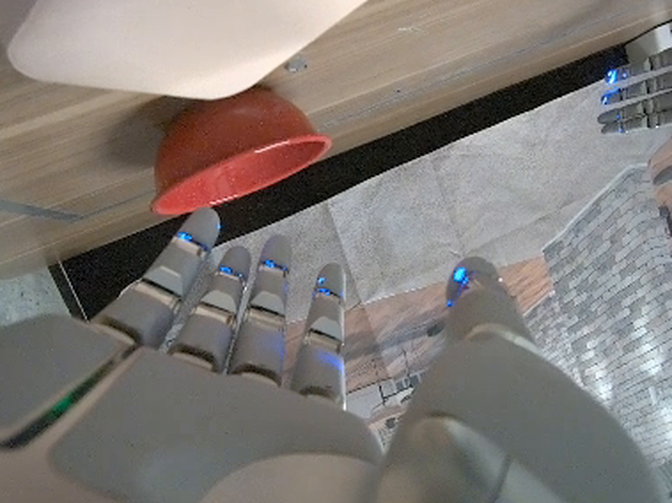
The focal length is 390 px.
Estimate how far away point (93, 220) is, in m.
0.509
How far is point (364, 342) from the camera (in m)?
0.763
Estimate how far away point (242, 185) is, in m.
0.410
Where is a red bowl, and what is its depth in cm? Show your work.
Position in the image: (243, 140)
Endpoints: (155, 170), (308, 119)
Apparent size = sqrt((308 - 155)^2 + (170 - 119)^2) = 161 px
Physical size ≈ 12.0 cm
Depth = focal length * physical size / apparent size = 390 * 12.0 / 161 = 29.1 cm
